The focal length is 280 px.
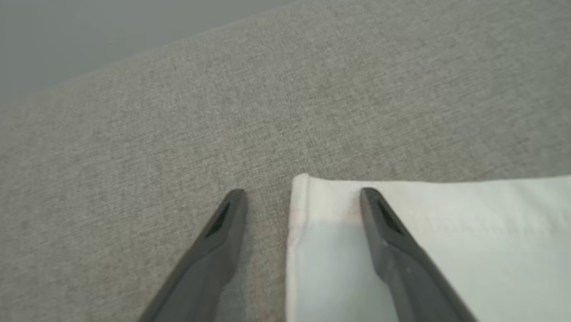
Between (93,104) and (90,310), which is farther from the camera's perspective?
(93,104)

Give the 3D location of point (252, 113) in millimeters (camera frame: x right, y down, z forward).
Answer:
(-13, -19, 121)

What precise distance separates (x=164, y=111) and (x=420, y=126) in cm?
10.8

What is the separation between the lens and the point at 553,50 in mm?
112

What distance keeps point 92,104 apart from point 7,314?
90 mm

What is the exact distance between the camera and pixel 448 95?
11.0cm

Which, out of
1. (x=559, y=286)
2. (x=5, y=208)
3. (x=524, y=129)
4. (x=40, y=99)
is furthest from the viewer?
(x=40, y=99)

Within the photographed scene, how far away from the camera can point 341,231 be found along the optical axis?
92mm

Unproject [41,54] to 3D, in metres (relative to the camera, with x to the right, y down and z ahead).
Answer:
(-0.331, -0.145, 0.409)

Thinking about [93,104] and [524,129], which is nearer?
[524,129]

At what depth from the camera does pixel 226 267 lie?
81 mm

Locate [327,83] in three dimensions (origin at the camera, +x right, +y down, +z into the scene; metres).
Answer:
(0.018, -0.032, 0.121)

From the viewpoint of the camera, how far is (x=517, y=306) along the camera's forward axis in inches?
2.99

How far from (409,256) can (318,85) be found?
0.079 m

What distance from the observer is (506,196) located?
9.0 centimetres

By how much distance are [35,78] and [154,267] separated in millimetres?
484

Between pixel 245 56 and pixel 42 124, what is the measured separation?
100 millimetres

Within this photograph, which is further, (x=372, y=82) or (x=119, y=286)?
(x=372, y=82)

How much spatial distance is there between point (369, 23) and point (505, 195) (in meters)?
0.097

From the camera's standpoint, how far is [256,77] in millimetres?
131

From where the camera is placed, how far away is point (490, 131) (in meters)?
0.100

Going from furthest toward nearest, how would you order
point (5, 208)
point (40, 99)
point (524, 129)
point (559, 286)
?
point (40, 99), point (5, 208), point (524, 129), point (559, 286)

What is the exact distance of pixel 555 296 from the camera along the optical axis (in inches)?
2.97
